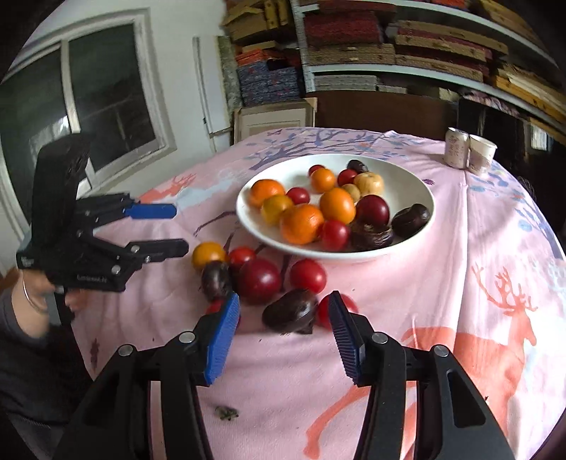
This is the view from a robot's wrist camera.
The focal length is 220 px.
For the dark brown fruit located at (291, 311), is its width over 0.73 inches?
Yes.
